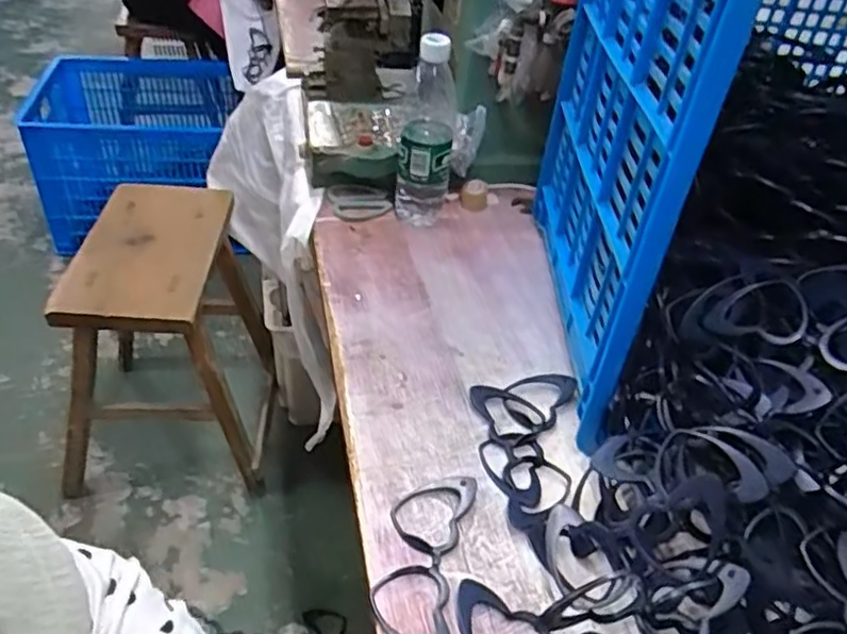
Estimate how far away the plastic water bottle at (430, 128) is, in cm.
81.6
